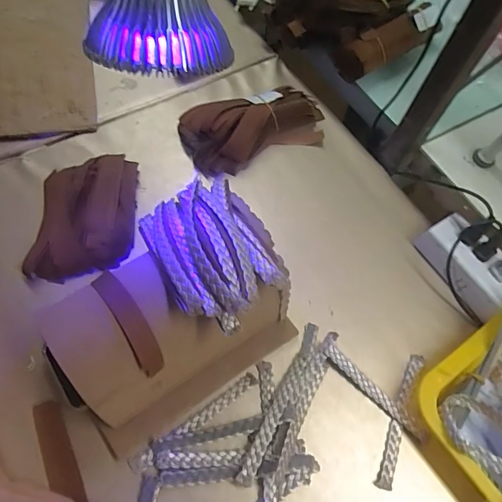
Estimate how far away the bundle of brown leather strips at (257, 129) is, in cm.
57.1
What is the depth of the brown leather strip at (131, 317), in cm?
35.8
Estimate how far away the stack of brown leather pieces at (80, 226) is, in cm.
49.1
